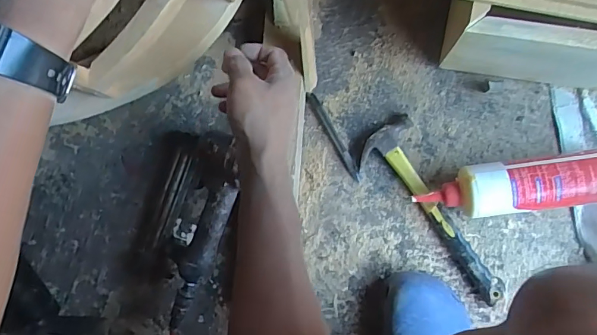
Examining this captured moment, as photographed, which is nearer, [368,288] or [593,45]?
[593,45]

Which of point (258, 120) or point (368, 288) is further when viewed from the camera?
point (368, 288)

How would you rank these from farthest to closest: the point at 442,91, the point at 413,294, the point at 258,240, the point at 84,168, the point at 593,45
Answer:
1. the point at 84,168
2. the point at 442,91
3. the point at 413,294
4. the point at 593,45
5. the point at 258,240

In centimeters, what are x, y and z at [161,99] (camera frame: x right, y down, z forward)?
(-20.3, -10.1, 64.8)

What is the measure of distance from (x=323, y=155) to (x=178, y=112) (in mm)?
224

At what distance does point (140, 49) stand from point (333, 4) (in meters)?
0.30

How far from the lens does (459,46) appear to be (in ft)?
1.60

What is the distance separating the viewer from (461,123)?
588mm

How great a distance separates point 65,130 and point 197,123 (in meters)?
0.21

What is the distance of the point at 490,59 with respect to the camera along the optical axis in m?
0.54

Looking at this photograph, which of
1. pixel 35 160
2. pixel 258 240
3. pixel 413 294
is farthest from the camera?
pixel 413 294

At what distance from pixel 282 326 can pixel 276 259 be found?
2.02 inches

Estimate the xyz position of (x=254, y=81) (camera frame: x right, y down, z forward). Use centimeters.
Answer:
(-3.9, -7.7, 39.5)

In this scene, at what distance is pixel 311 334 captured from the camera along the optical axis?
336 mm

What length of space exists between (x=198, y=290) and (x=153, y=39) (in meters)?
0.36

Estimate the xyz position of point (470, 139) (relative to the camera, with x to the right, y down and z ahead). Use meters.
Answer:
(0.229, -0.038, 0.583)

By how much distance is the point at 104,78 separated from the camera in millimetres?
448

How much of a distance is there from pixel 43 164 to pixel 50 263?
0.492 feet

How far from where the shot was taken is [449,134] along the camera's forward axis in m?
0.59

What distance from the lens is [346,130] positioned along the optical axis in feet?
2.01

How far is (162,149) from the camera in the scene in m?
0.65

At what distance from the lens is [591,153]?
1.699 feet
